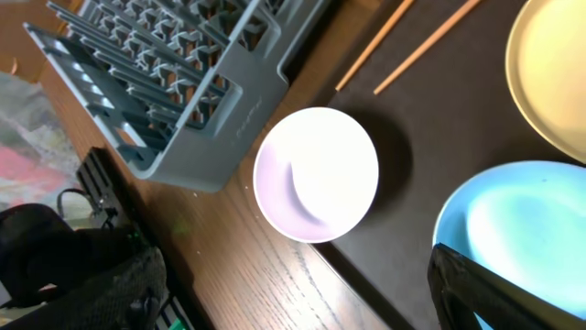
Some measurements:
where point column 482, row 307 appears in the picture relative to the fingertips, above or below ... Below.
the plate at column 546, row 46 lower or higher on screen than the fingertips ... Higher.
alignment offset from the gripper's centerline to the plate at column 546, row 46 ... Right 19.7 cm / up 5.9 cm.
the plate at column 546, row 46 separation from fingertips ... 27.0 cm.
